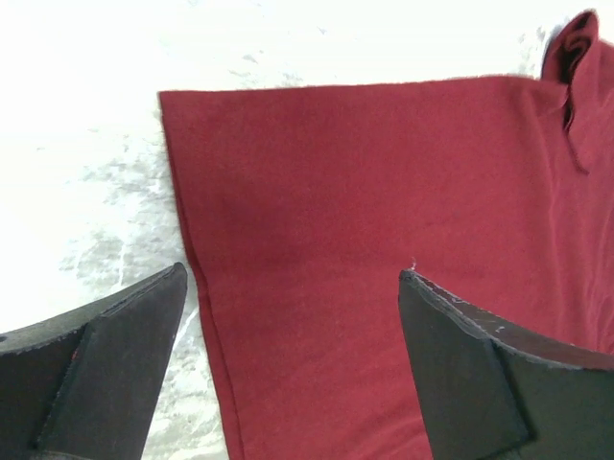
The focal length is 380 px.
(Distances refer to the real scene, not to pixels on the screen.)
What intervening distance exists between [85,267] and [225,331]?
96 mm

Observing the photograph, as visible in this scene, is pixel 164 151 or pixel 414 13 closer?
pixel 164 151

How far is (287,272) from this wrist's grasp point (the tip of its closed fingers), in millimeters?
119

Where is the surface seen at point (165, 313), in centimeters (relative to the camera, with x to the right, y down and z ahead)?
(-4.8, 2.8, 12.8)

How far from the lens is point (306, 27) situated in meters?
0.235

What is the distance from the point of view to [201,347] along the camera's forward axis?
25.5cm

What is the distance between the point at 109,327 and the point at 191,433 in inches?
8.47

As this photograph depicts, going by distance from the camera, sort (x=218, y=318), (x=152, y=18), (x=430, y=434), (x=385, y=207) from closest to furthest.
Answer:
(x=430, y=434), (x=152, y=18), (x=218, y=318), (x=385, y=207)

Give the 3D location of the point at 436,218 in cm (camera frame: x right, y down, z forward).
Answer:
(11.2, -1.2, 32.3)

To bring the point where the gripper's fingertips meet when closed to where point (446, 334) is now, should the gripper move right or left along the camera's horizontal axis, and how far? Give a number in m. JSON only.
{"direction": "right", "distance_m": 0.043}

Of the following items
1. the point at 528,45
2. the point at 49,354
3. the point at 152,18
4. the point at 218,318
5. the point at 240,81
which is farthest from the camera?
the point at 528,45

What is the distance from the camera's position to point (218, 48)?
0.214m

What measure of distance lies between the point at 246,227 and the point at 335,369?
14.9 cm

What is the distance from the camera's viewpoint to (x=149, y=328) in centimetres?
11.5

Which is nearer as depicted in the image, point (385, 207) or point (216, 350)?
point (216, 350)

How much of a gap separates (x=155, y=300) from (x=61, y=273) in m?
0.122

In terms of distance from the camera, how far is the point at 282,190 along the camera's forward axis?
252 millimetres

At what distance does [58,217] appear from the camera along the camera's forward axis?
7.81 inches

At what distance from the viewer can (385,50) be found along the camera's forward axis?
0.264m

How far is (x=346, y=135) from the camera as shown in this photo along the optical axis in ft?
0.861

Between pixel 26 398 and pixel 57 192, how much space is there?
0.161 metres

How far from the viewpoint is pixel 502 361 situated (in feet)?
0.231

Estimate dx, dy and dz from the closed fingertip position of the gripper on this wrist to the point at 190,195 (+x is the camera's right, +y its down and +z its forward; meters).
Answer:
(-0.063, -0.040, 0.076)

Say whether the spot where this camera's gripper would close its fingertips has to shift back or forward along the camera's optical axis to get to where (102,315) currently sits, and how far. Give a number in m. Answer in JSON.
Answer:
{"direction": "back", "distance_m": 0.057}

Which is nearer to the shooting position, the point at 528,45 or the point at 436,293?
the point at 436,293

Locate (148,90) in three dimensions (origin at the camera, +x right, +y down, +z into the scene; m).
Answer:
(-0.086, -0.077, 0.203)

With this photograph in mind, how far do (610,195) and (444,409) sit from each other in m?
0.497
